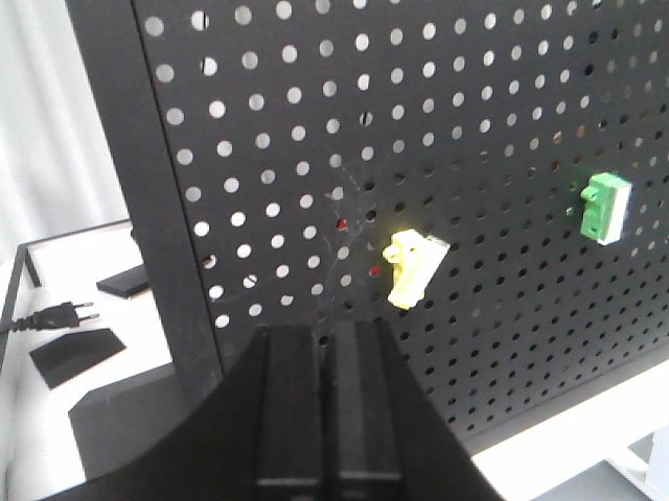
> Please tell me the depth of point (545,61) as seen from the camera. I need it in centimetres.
Around 25.2 cm.
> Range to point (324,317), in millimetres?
Around 259 mm.
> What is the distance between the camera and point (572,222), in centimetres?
Around 30.2 cm.
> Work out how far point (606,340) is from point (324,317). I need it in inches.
Around 9.0 in.
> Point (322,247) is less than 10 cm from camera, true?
No.
